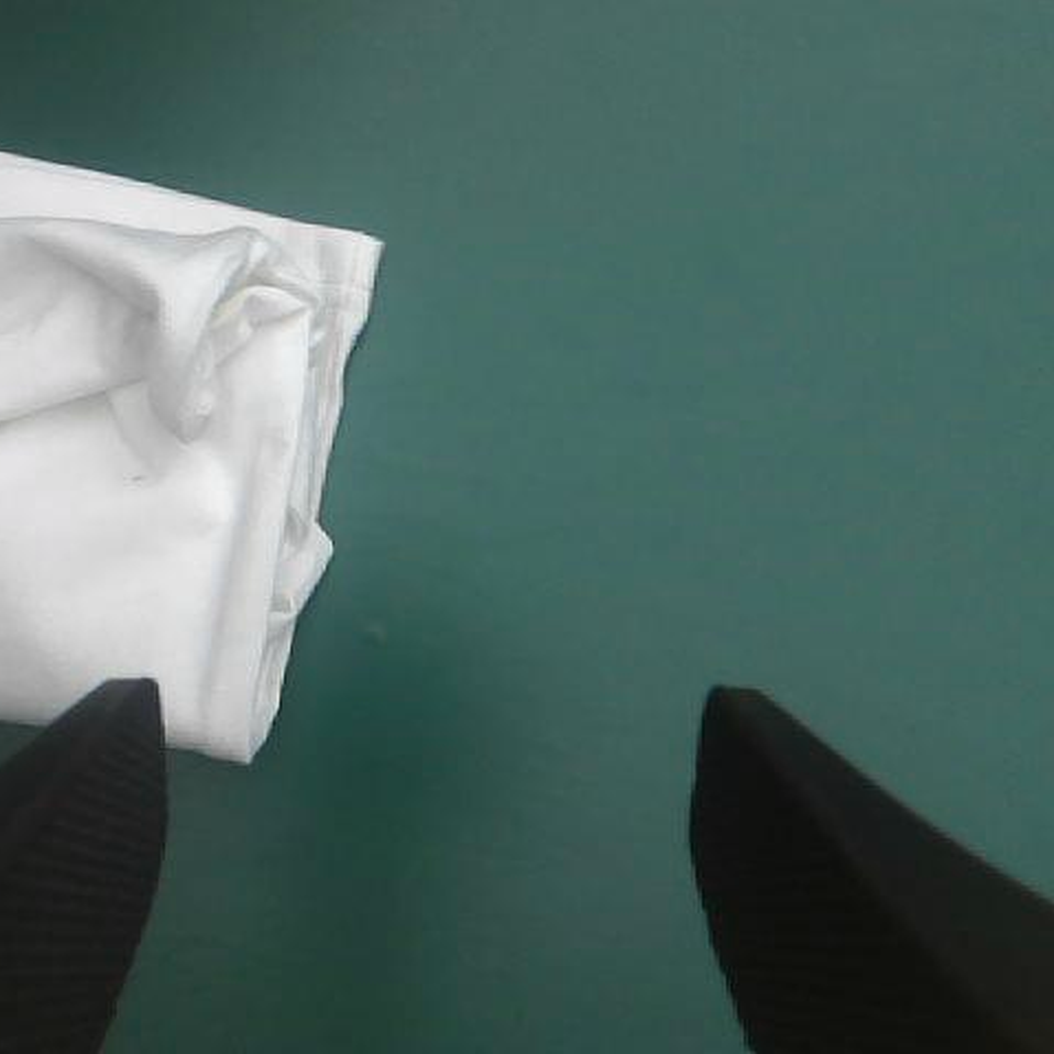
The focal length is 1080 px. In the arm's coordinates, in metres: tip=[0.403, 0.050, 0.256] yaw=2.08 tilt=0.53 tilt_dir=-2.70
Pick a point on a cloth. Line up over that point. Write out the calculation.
Cloth: pixel (29, 394)
Where the gripper would land: (394, 697)
Error right in the picture ≈ -0.093 m
Error up in the picture ≈ 0.073 m
Picture right, in the arm's axes = (cos(yaw), sin(yaw)) = (cos(2.08), sin(2.08)) = (-0.487, 0.873)
Picture up, in the arm's axes = (-sin(yaw), cos(yaw)) = (-0.873, -0.487)
Move = error right × picture right + error up × picture up = -0.093 × (-0.487, 0.873) + 0.073 × (-0.873, -0.487) = (-0.018, -0.117) m
New position = tip + move = (0.403, 0.050) + (-0.018, -0.117) = (0.385, -0.067) m
Length of the move = √((-0.018)² + (-0.117)²) = 0.118 m
Lined up before moving (within 0.02 m)? 0.118 ≥ 0.02, so no
